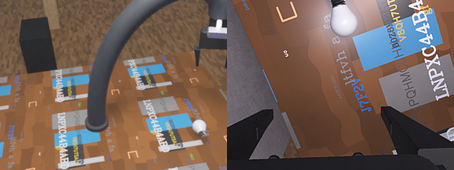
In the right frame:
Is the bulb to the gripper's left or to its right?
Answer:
right
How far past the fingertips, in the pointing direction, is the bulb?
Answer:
about 19.1 cm
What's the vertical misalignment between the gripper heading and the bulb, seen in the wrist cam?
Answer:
up 8.7 cm
